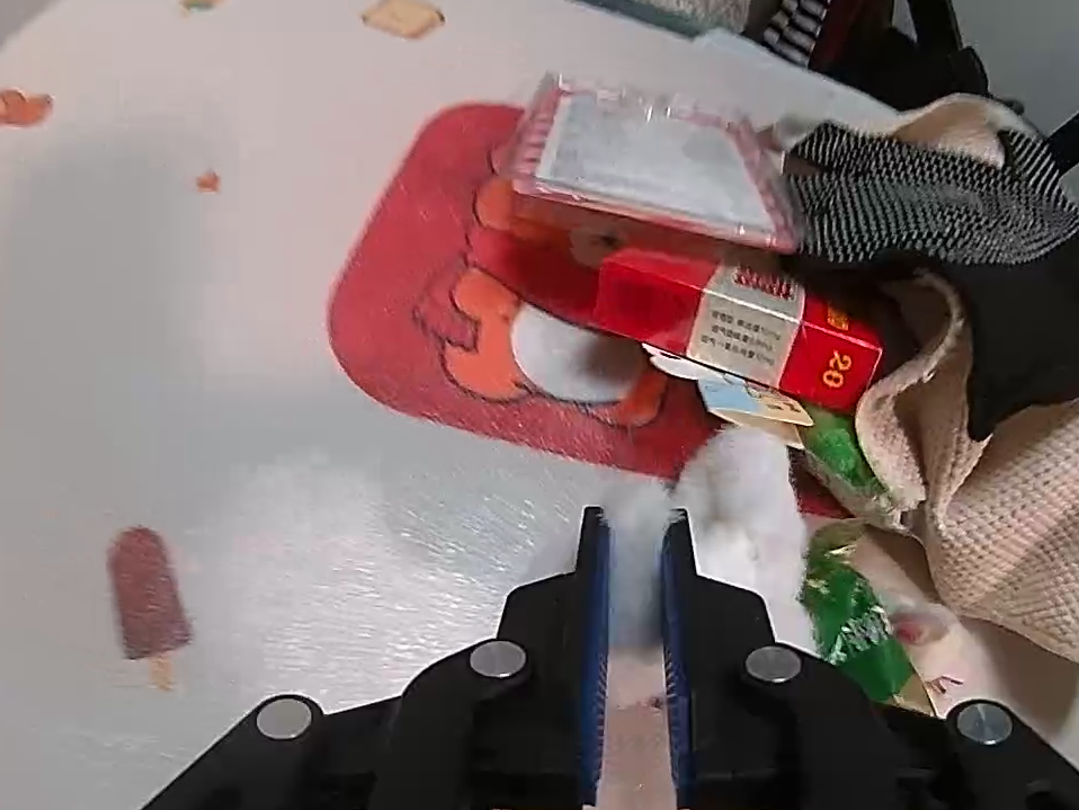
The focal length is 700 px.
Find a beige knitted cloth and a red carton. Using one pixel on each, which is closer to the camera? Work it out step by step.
Beige knitted cloth: at (1070, 526), depth ≈ 18.5 cm
Red carton: at (750, 323), depth ≈ 20.7 cm
Depths: 18.5 < 20.7
Answer: beige knitted cloth
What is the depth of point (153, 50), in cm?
25.8
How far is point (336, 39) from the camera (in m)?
0.31
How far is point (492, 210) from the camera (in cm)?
26.8
